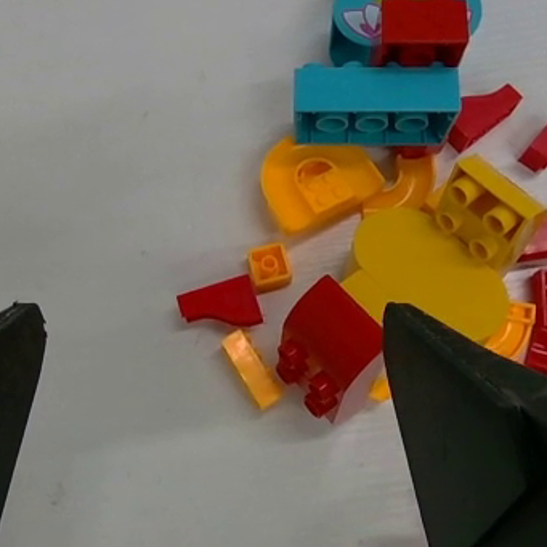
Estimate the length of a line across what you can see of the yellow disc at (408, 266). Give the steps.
Actual span ≈ 5.5 cm
Opposite edges: (351, 254), (505, 288)
Span in the image = √((505 − 351)² + (288 − 254)²) = 158 px
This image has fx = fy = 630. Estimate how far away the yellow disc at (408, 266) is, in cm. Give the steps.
Distance = focal length × actual span / span in the image = 630 × 5.5 / 158 = 21.9 cm
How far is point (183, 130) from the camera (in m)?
0.293
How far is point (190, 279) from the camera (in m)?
0.273
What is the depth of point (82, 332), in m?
0.271
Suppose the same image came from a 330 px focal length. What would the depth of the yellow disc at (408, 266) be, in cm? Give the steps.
Distance = focal length × actual span / span in the image = 330 × 5.5 / 158 = 11.5 cm
